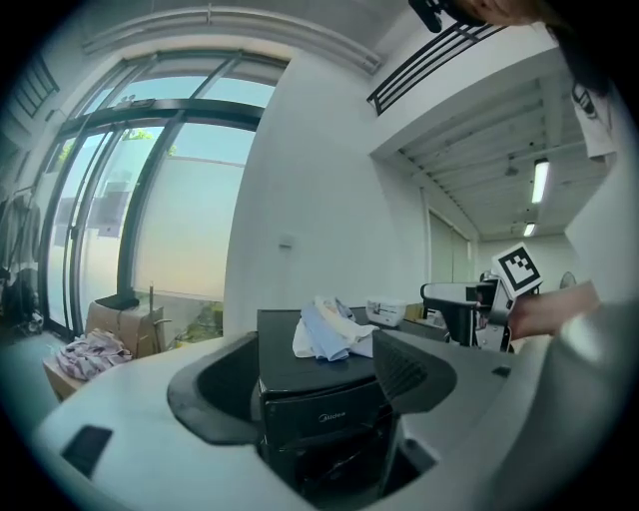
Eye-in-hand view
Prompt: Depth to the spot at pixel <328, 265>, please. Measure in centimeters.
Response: 119.9 cm

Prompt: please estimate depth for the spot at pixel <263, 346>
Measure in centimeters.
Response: 32.5 cm

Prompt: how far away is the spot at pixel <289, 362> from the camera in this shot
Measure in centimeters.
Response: 26.8 cm

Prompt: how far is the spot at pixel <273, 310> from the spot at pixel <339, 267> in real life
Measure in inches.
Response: 28.8 in

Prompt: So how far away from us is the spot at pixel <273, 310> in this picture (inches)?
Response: 25.5 in

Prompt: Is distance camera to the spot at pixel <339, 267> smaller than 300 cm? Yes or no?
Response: yes

